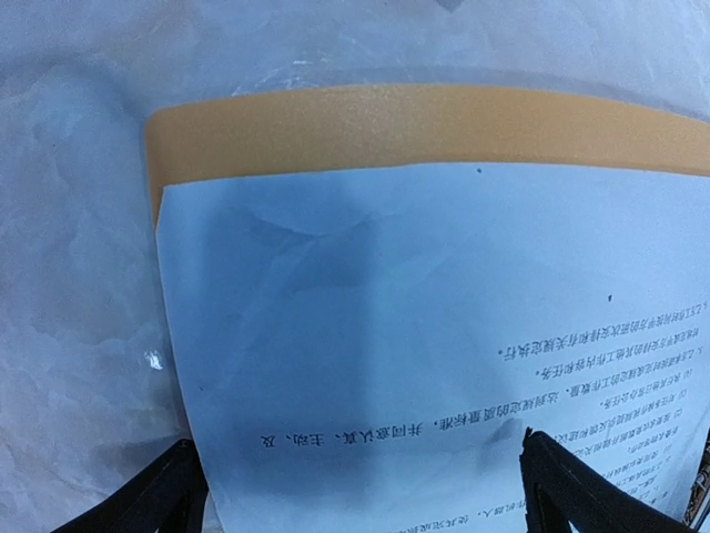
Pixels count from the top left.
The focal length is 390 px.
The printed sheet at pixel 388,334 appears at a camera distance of 3.7 inches.
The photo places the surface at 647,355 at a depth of 4.4 inches.
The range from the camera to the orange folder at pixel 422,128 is 3.6 inches.
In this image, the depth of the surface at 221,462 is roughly 3.8 inches.
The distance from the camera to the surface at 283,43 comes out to 3.3 inches.
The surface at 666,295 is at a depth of 4.3 inches.
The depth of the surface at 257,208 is 3.4 inches.
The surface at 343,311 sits 3.6 inches from the camera.
